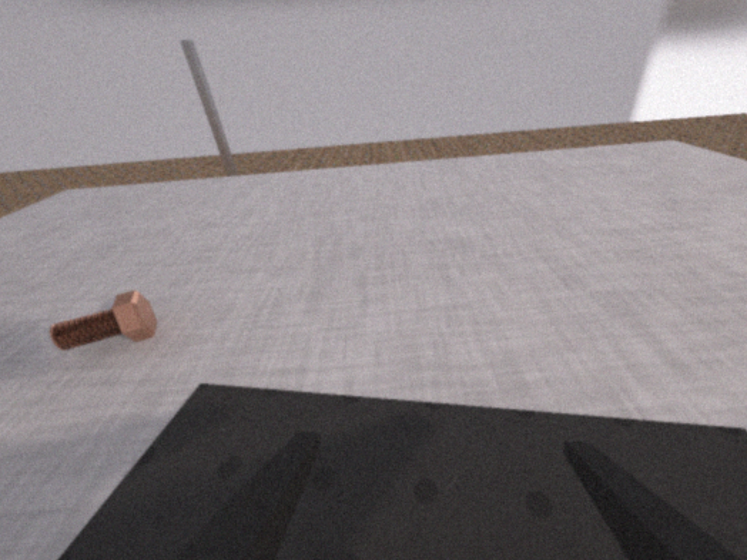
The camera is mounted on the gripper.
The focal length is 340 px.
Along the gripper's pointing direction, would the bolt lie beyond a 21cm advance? No
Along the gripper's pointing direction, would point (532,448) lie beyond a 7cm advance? No
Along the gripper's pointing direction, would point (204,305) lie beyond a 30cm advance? No
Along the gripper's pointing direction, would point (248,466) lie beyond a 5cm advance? No
